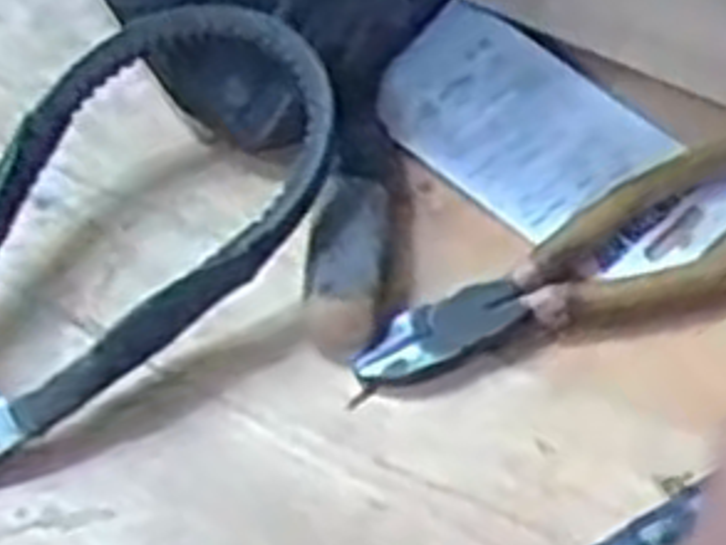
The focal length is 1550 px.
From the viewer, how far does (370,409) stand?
1.584 feet

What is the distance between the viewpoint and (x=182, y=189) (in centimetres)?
53.6

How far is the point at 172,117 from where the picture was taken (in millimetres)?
558

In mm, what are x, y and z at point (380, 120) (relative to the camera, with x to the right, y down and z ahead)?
(6, -54, 552)

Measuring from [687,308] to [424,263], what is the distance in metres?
0.09

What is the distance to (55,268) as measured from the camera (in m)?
0.52

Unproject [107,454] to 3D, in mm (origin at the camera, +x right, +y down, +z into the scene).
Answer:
(-78, 55, 474)

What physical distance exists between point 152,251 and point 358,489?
11.3 cm

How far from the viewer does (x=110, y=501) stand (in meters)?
0.47

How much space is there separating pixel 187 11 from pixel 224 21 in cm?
1.3

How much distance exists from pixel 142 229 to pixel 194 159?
0.115ft

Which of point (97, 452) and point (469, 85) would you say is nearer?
point (97, 452)

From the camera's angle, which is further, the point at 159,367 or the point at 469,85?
the point at 469,85

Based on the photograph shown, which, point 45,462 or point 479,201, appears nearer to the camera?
point 45,462

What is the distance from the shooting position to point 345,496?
0.47m

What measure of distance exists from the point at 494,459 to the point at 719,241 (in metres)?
0.12

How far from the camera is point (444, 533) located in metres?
0.46

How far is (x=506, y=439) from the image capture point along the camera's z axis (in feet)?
1.58

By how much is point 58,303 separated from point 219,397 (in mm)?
68

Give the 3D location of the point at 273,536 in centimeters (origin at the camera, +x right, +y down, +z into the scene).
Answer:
(-2.6, 7.7, 45.9)

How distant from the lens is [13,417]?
1.546 feet
